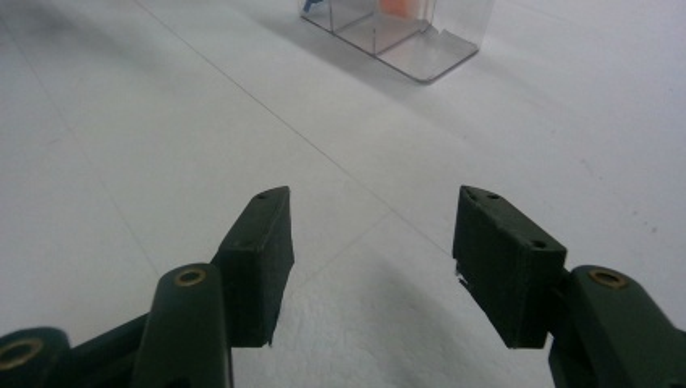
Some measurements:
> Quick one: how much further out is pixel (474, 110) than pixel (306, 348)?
Roughly 7.0 cm farther from the camera.
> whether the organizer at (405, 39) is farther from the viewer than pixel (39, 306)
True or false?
True
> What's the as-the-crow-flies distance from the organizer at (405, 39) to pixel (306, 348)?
That's roughly 19.2 cm.
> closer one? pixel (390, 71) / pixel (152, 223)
That's pixel (152, 223).
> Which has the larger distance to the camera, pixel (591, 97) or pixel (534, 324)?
It's pixel (591, 97).
